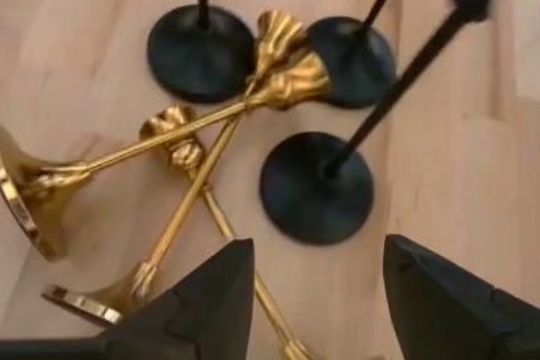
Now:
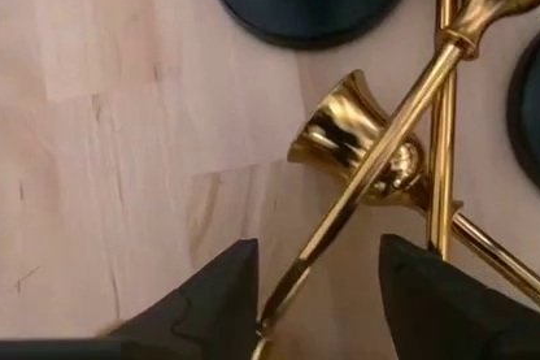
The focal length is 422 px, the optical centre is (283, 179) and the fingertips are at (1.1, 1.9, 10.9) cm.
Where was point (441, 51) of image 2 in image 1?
[236, 103]
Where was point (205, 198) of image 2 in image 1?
[85, 146]
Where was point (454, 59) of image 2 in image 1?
[241, 109]
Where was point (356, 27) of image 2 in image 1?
[208, 97]
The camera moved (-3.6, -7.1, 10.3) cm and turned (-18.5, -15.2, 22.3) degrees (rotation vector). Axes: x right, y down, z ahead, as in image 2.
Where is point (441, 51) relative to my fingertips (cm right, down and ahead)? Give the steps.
In image 1: (236, 103)
Lens distortion: small
With the camera's turn undone = (236, 103) rotated by (18.5, 15.2, -22.3) degrees = (291, -44)
Parallax in x = 291 − 441 = -150 px
Pixels from centre = 291 − 283 = 8 px
Depth = (focal length × move right − pixels from centre × move ahead) / parallax = (422 × (-3.6) − 8 × 10.3) / (-150) = (-1519.2 − 82.4) / (-150) = -1601.6 / (-150) = 10.7 cm
Right of the camera = (x − centre x) × depth / focal length = (441 − 283) × 10.7 / 422 = 4.0 cm
Down from the camera = (y − centre y) × depth / focal length = (51 − 179) × 10.7 / 422 = -3.2 cm
From the fingertips = (right, down, depth) − fingertips = (4.0, -3.2, 10.7) − (1.1, 1.9, 10.9) = (2.9, -5.1, -0.2) cm
Between the fingers? no
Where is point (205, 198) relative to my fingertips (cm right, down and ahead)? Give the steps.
In image 1: (85, 146)
Lens distortion: small
With the camera's turn undone = (85, 146) rotated by (18.5, 15.2, -22.3) degrees = (177, 69)
Parallax in y = 69 − 198 = -129 px
Pixels from centre = 69 − 179 = -110 px
Depth = (focal length × move down − pixels from centre × move ahead) / parallax = (422 × (-7.1) − (-110) × 10.3) / (-129) = (-2996.2 − (-1133)) / (-129) = -1863.2 / (-129) = 14.4 cm
Right of the camera = (x − centre x) × depth / focal length = (205 − 283) × 14.4 / 422 = -2.7 cm
Down from the camera = (y − centre y) × depth / focal length = (198 − 179) × 14.4 / 422 = 0.6 cm
From the fingertips = (right, down, depth) − fingertips = (-2.7, 0.6, 14.4) − (1.1, 1.9, 10.9) = (-3.8, -1.3, 3.5) cm
Between the fingers? no
